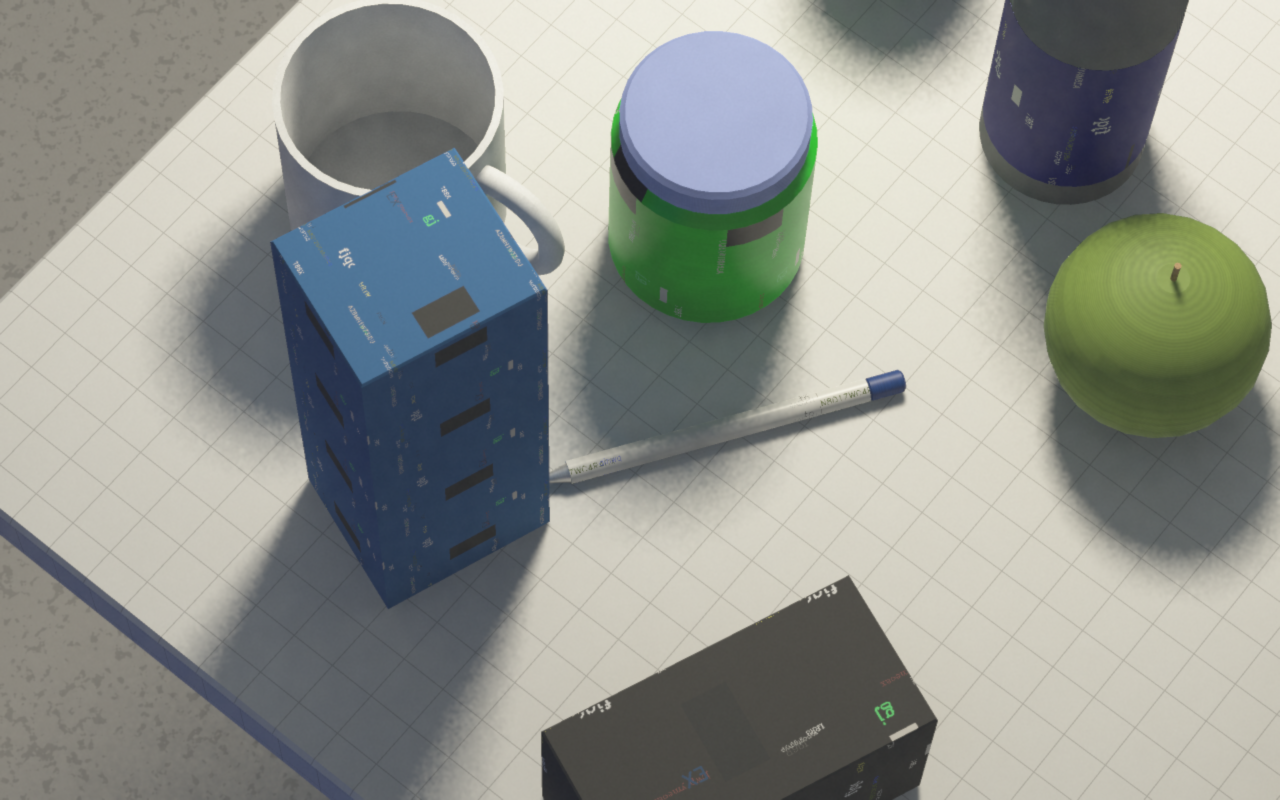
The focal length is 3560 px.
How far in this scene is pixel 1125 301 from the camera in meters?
1.297

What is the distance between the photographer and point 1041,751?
51.26 inches

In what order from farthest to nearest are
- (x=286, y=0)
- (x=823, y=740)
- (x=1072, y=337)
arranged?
(x=286, y=0) > (x=1072, y=337) > (x=823, y=740)

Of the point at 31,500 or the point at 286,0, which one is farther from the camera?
the point at 286,0

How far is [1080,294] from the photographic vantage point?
51.50 inches

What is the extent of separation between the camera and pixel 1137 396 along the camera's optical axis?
1302 millimetres

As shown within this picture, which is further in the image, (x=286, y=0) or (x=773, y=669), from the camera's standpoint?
(x=286, y=0)

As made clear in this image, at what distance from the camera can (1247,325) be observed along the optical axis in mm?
1303

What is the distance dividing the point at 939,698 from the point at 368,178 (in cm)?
30.4

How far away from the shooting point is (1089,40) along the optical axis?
1.286 metres

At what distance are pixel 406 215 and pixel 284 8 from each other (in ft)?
4.136

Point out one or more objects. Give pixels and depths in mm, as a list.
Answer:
- mug (395, 112): 1404 mm
- jar (711, 176): 1283 mm

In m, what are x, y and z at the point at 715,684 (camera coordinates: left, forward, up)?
(-0.026, 1.235, -0.099)

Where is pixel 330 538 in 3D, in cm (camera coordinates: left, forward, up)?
(11.6, 133.2, -5.2)

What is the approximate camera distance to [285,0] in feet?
7.891

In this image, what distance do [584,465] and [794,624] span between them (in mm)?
130

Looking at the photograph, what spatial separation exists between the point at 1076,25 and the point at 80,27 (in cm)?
123.6

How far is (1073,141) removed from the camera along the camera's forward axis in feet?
4.433
